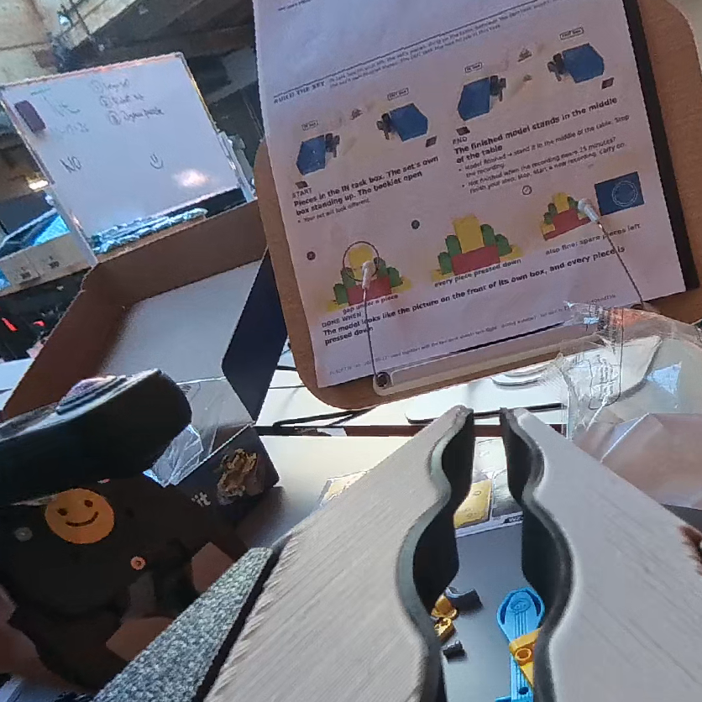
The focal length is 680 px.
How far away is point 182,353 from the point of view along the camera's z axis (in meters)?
0.76

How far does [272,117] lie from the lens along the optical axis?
602 millimetres

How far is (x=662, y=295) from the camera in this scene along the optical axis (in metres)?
0.45

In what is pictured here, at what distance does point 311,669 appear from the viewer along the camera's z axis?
7.4cm

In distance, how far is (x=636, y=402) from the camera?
1.051ft
